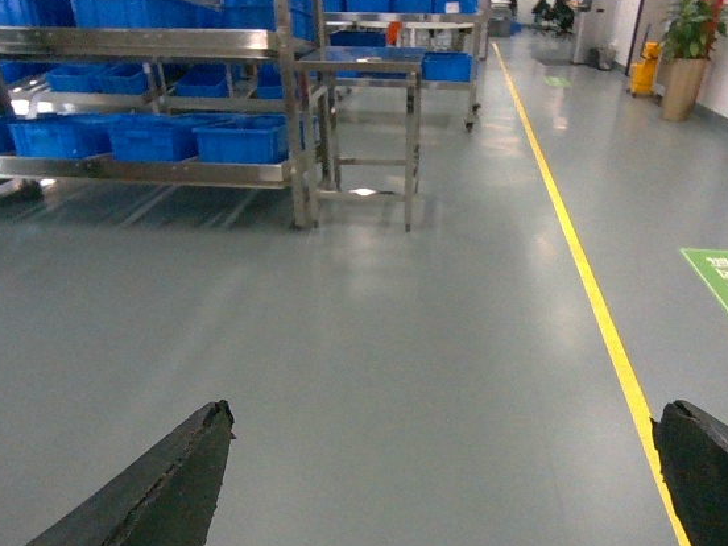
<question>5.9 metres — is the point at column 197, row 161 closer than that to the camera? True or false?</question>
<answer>True.</answer>
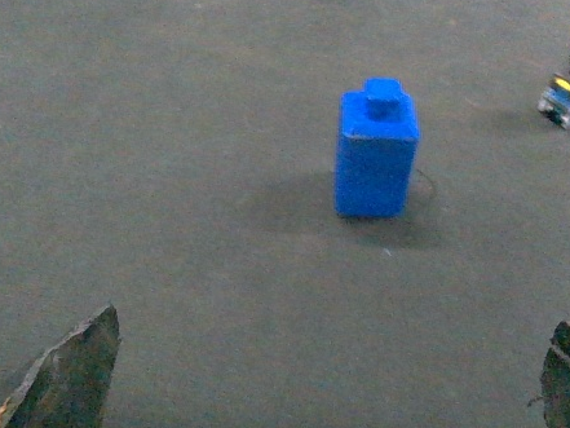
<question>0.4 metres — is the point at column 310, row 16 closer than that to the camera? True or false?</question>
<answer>False.</answer>
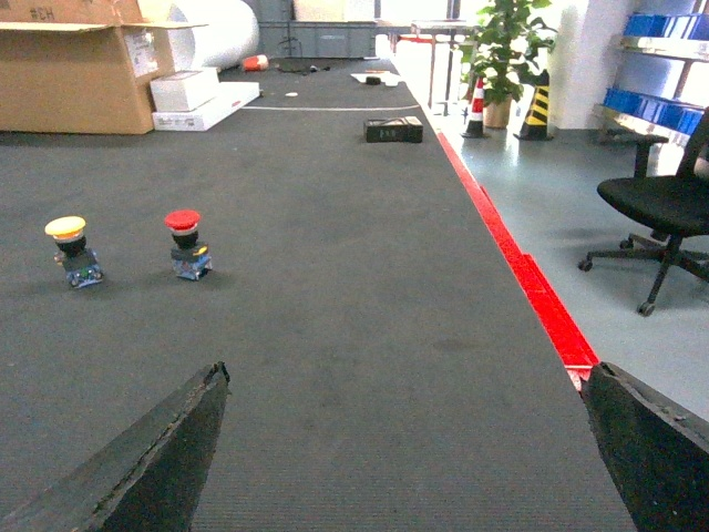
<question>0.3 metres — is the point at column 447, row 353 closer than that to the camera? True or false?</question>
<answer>False.</answer>
